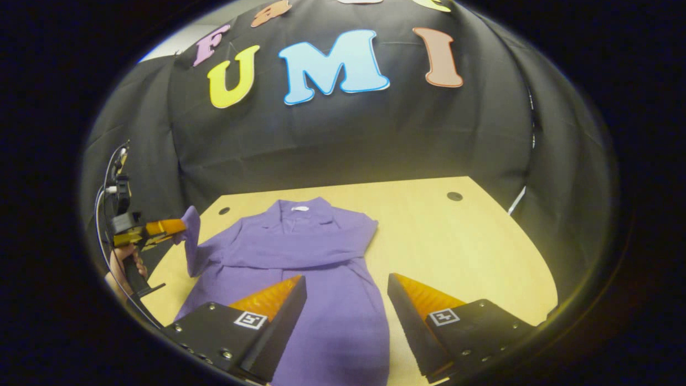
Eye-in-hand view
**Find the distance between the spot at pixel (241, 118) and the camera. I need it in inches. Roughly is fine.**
22 inches

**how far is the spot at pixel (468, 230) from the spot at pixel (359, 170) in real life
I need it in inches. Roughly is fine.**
16 inches

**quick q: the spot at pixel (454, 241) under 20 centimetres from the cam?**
no

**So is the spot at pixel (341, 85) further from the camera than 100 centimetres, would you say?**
no

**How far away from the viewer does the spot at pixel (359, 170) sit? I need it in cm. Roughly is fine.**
62 centimetres

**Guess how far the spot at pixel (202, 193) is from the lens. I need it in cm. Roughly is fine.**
77 centimetres

